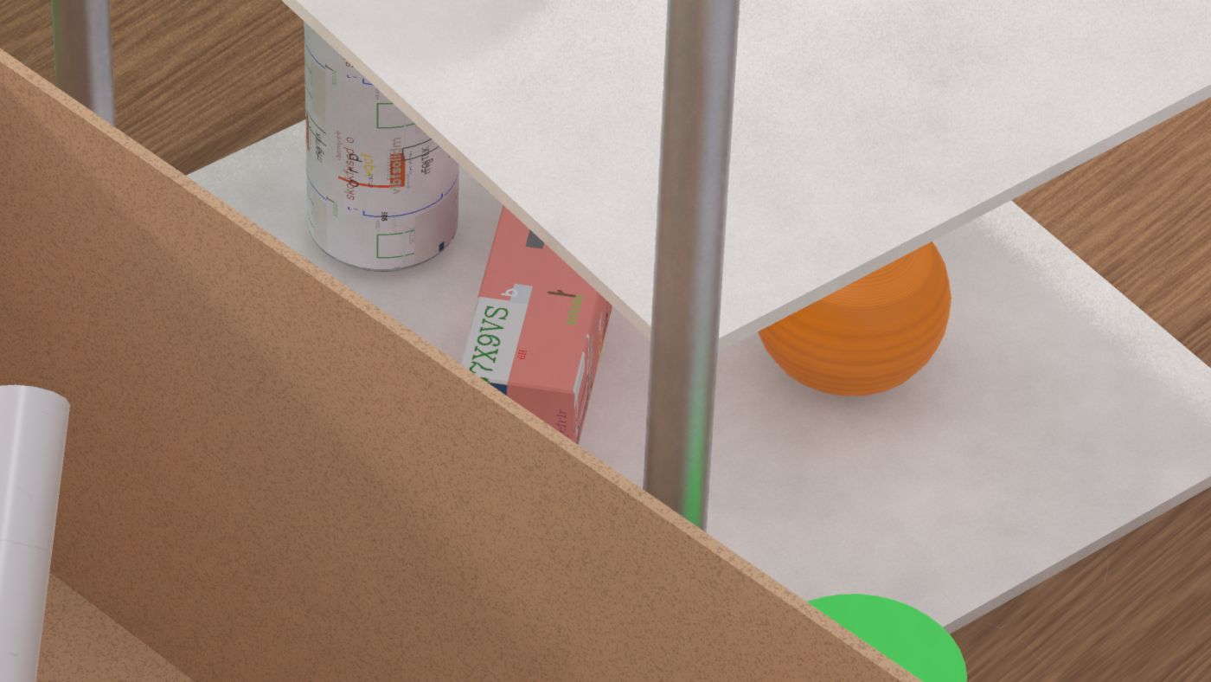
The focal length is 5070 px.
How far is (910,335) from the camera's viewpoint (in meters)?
1.698

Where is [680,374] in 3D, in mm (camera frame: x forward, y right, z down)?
(1464, 22, 10)

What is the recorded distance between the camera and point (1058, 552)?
1683 millimetres

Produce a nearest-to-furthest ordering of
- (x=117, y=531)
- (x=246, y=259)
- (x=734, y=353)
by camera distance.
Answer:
(x=246, y=259), (x=117, y=531), (x=734, y=353)

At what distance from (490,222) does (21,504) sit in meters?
0.395

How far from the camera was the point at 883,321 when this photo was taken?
1.692 meters

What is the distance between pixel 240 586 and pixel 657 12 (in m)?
0.221

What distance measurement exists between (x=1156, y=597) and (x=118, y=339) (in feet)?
1.192

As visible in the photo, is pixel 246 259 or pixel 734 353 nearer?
pixel 246 259

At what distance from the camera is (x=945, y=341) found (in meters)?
1.754

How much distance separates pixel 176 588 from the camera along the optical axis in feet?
5.283

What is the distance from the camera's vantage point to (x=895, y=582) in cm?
167.1

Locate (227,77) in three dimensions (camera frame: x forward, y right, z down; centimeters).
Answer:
(185.1, -13.8, -9.6)

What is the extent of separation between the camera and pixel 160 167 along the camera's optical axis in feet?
4.880

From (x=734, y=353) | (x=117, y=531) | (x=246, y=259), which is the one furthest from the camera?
(x=734, y=353)

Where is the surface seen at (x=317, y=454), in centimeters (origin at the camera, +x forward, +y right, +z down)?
(150.6, -8.6, 3.4)

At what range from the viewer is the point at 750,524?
1.688 metres

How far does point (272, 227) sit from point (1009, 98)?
1.093ft

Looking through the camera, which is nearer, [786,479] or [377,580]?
[377,580]

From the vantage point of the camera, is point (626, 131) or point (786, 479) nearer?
point (626, 131)

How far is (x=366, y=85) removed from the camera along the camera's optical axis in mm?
1706

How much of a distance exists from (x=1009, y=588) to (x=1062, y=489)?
0.050 metres

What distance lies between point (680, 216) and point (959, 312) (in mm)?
359
